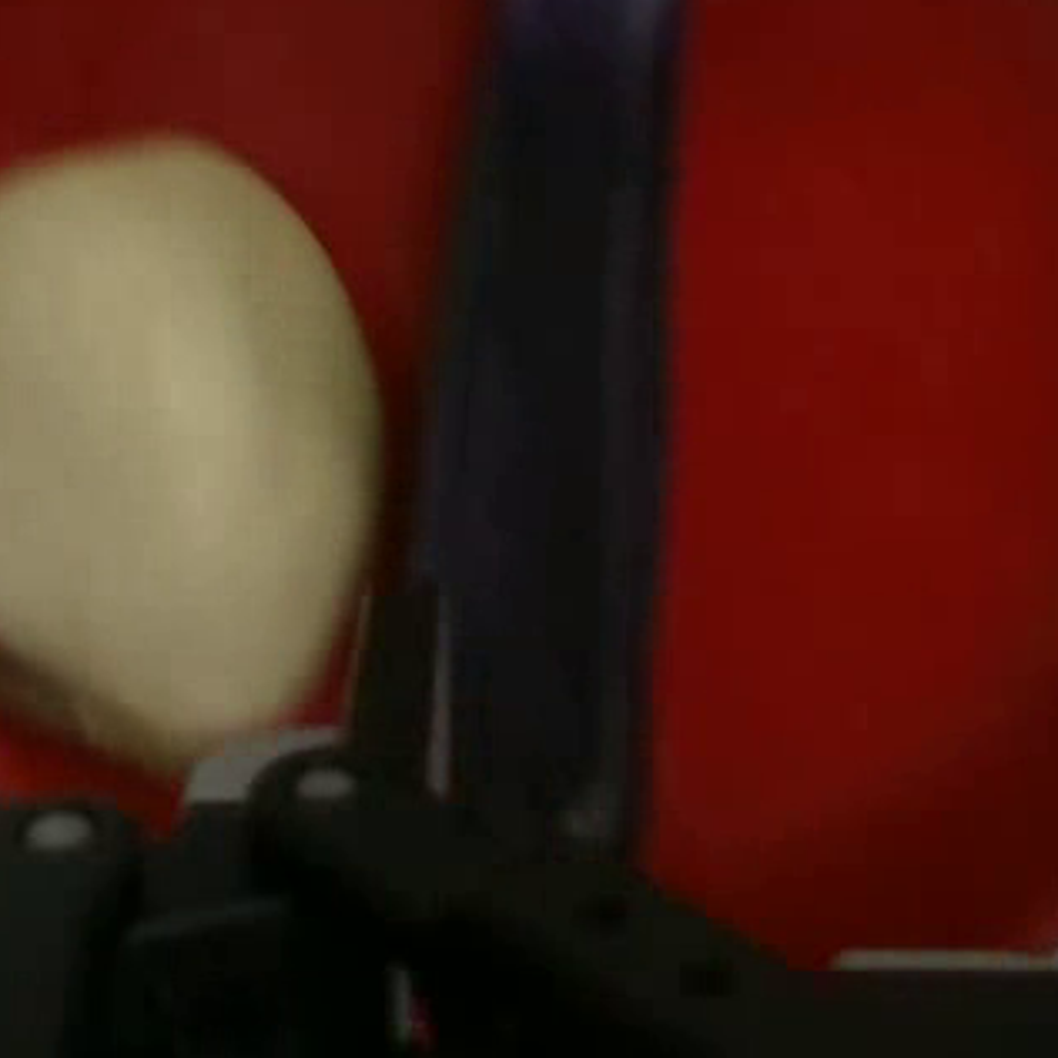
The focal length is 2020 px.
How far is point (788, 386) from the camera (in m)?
0.332
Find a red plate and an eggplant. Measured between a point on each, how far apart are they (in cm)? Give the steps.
Red plate: at (1032, 289), depth ≈ 32.4 cm
Eggplant: at (540, 493), depth ≈ 31.9 cm
Difference across the image ≈ 8.5 cm
Depth difference = 32.4 − 31.9 = 0.5 cm
Straight-line distance = √(difference across the image² + depth difference²) = √(8.5² + 0.5²) = 8.5 cm
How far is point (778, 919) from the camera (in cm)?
32.5
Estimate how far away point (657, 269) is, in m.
0.325
